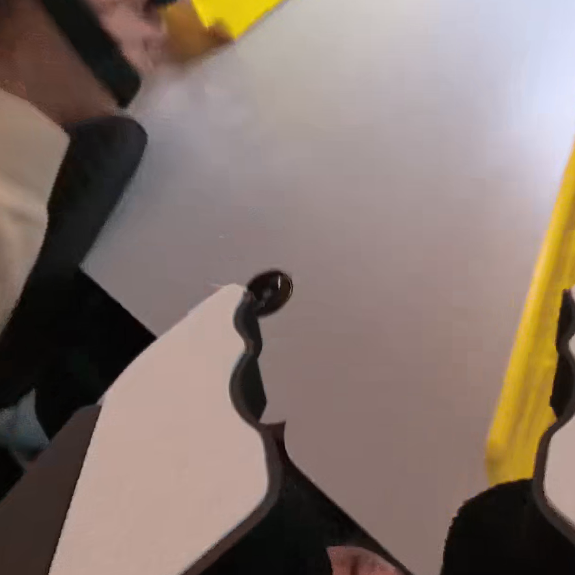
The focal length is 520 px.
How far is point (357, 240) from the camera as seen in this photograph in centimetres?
33.0

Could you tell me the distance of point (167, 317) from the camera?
14.33 inches

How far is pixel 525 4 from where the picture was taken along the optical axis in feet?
1.282

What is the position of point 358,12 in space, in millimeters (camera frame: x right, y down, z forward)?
(69, -240, 476)

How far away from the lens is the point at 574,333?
9.3 centimetres

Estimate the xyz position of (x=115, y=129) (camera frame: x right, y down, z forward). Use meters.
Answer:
(-0.127, -0.124, 0.475)

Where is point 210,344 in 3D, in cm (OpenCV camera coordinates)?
(-1.3, 1.1, 10.8)

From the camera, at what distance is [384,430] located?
252mm

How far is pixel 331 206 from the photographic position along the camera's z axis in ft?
1.171

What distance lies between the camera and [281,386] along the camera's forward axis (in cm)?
29.5

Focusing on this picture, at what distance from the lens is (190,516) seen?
0.238ft

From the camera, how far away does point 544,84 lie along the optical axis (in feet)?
1.103
